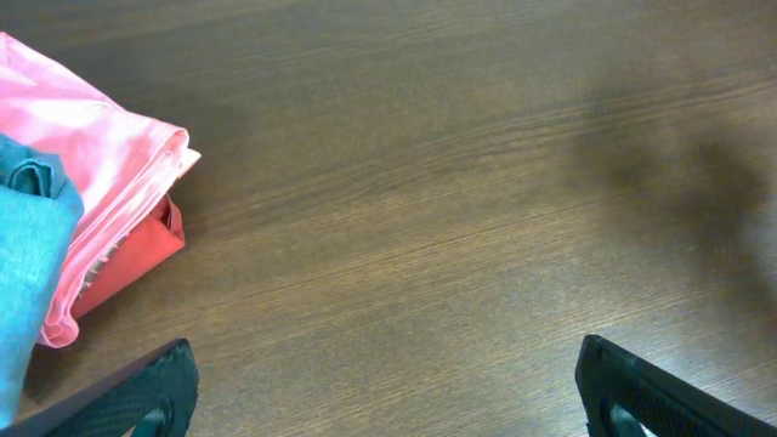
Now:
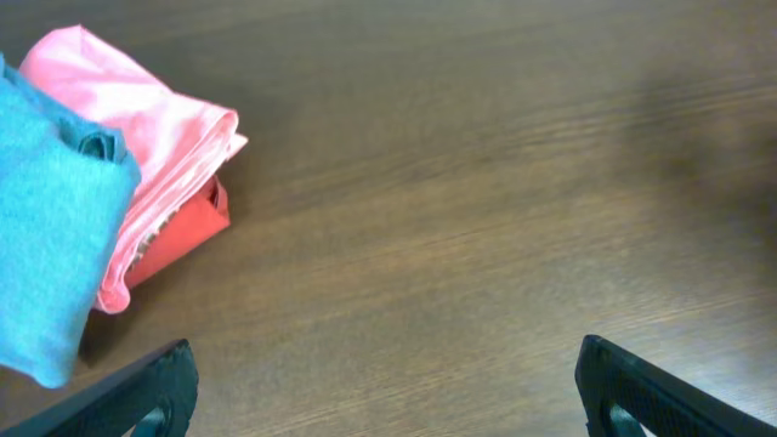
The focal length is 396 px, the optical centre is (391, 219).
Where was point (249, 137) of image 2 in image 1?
[202, 152]
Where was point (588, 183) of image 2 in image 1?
[541, 193]
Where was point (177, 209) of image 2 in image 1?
[127, 234]
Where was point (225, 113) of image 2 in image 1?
[175, 131]
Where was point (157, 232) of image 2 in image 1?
[105, 259]
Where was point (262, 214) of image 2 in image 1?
[219, 232]
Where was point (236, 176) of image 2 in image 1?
[189, 193]
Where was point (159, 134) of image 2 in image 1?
[102, 154]
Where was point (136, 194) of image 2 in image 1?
[79, 225]
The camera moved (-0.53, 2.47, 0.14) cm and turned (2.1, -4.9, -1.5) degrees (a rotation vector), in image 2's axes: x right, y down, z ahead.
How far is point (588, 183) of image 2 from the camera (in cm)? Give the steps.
In image 1: (541, 193)
Lens distortion: small
Without the rotation = (541, 193) rotated by (-2.1, 4.9, 1.5) degrees = (581, 211)
Parallax in y = 211 - 183 = 28 px
Pixels from centre = 211 - 219 = -8 px
Depth = (focal length · move down - pixels from centre · move ahead) / parallax = (396 · 2.47 - (-8) · 0.14) / 28 = (978.12 - (-1.12)) / 28 = 979.24 / 28 = 35.0 cm
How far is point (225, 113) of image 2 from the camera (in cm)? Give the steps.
In image 1: (175, 131)
Lens distortion: small
Without the rotation = (175, 131) rotated by (-2.1, 4.9, 1.5) degrees = (221, 144)
Parallax in y = 144 - 113 = 31 px
Pixels from centre = 144 - 219 = -75 px
Depth = (focal length · move down - pixels from centre · move ahead) / parallax = (396 · 2.47 - (-75) · 0.14) / 31 = (978.12 - (-10.5)) / 31 = 988.62 / 31 = 31.9 cm
